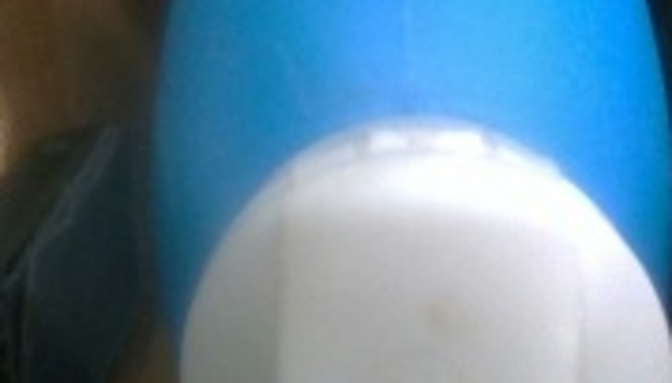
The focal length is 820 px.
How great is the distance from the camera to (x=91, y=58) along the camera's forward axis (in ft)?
0.338

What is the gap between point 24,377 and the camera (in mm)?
67

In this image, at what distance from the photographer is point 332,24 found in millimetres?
70

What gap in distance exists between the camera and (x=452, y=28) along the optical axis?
69 mm

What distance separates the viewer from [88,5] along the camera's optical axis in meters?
0.114

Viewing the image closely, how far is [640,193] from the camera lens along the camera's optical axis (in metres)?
0.077

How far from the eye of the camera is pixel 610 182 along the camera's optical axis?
0.244ft

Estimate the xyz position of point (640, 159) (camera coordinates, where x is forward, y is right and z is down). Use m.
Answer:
(0.077, 0.028, -0.003)

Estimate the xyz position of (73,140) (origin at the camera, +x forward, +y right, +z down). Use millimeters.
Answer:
(86, -28, -5)

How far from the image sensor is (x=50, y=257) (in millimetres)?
70
